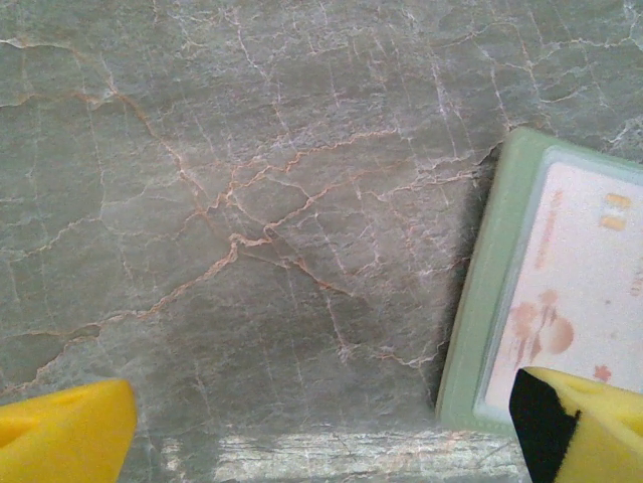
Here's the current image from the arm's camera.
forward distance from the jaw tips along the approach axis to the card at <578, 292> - 4.6 centimetres
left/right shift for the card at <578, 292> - right: 8.8 centimetres
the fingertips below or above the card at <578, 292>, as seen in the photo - below
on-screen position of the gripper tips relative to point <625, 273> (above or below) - below
